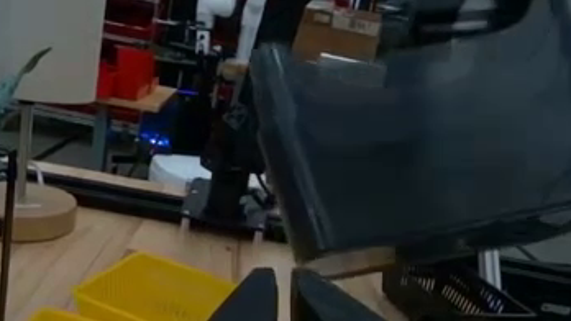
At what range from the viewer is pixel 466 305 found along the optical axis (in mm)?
752

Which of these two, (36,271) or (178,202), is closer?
(36,271)

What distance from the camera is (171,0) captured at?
4.147 metres

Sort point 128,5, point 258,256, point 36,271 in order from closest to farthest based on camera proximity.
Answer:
1. point 36,271
2. point 258,256
3. point 128,5

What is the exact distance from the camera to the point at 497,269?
0.814 m

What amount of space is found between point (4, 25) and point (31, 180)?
0.328 metres

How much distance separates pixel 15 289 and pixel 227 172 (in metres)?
0.339

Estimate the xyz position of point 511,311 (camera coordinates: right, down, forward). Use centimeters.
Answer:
(30.1, 20.5, 72.2)

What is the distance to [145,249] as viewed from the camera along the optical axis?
689 millimetres

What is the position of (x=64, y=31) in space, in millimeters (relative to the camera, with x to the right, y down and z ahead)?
(-254, -148, 603)

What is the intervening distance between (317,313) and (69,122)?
462.9 centimetres

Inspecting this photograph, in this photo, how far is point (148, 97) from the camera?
2.822 m

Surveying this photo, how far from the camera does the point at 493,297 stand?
75.0cm

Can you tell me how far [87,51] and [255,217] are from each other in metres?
0.347

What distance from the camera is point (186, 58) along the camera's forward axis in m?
3.631

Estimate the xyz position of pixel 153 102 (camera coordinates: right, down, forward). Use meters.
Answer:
(-0.671, -0.292, 2.670)

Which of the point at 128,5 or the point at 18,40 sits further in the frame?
the point at 128,5

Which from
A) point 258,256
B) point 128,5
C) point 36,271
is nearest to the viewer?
point 36,271

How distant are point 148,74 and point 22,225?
228.1cm

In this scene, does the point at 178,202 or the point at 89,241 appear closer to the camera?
the point at 89,241

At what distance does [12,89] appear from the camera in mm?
484

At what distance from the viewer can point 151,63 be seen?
2.801 m

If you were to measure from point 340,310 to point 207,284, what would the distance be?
1.422 feet
